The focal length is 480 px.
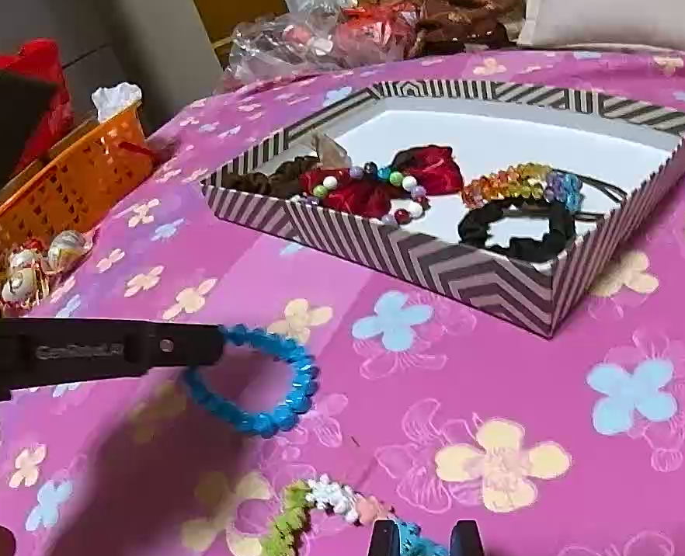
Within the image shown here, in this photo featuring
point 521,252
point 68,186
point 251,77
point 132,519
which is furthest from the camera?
point 251,77

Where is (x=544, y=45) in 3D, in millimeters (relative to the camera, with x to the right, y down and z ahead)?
(349, -472, 788)

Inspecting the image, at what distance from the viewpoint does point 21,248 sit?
0.519 m

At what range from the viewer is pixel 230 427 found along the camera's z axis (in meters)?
0.209

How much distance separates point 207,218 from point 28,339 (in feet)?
1.113

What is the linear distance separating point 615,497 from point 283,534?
11.6 cm

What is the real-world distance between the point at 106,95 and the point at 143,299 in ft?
1.634

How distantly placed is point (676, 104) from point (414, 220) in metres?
0.323

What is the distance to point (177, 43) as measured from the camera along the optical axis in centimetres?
153.8

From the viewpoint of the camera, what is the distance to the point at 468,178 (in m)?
0.322

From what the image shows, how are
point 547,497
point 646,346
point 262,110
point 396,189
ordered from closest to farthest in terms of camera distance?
point 547,497 → point 646,346 → point 396,189 → point 262,110

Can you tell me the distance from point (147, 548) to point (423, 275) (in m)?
0.179

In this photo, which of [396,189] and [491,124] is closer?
[396,189]

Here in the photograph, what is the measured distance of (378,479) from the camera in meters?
0.161

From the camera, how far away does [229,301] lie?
0.981ft

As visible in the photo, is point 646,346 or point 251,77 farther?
point 251,77

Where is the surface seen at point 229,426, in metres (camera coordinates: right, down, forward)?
(-0.054, 0.066, 0.211)

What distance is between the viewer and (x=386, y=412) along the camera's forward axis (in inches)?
7.29

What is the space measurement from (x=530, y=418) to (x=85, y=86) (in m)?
1.568

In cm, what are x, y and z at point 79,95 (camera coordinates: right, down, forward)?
(-80.6, -61.5, 125.2)

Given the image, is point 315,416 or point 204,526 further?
point 315,416

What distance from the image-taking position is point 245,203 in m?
0.342

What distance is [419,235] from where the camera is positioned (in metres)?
0.211
